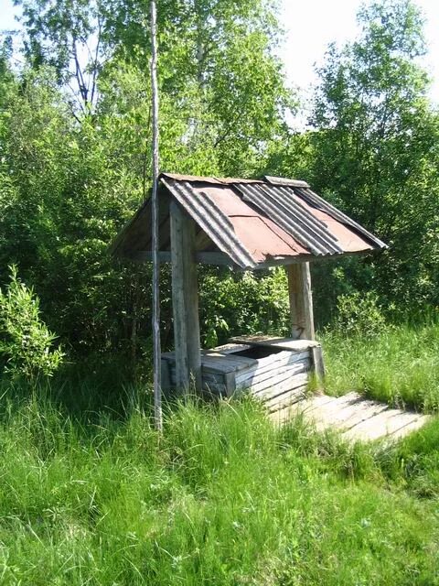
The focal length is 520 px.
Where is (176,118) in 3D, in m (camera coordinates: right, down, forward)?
(-0.52, -2.14, 6.40)

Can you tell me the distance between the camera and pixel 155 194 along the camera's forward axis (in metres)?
4.55

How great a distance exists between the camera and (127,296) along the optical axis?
6.31m

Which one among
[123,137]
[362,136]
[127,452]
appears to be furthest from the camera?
[362,136]

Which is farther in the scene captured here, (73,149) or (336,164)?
(336,164)

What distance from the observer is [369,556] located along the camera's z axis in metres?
2.85

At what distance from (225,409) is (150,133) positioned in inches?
127

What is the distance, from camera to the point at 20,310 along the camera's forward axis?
4.53m

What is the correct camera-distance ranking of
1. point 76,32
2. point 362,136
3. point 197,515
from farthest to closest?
1. point 76,32
2. point 362,136
3. point 197,515

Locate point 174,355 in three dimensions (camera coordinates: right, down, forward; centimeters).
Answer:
(-46, 64, 535)

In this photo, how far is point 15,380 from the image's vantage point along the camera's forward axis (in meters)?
5.17

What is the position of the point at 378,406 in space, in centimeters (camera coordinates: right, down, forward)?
(159, 113, 524)

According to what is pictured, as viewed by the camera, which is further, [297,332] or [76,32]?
[76,32]

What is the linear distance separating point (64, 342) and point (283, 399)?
2779 mm

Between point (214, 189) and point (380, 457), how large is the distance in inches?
111

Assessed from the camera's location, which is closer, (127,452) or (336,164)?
(127,452)

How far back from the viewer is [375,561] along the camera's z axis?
2.83m

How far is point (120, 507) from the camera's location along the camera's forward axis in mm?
3227

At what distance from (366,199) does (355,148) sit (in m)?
1.07

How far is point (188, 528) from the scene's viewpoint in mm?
2975

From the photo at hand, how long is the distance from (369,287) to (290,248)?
5562 millimetres

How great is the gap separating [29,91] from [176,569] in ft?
37.3

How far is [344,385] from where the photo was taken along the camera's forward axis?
5.72 m
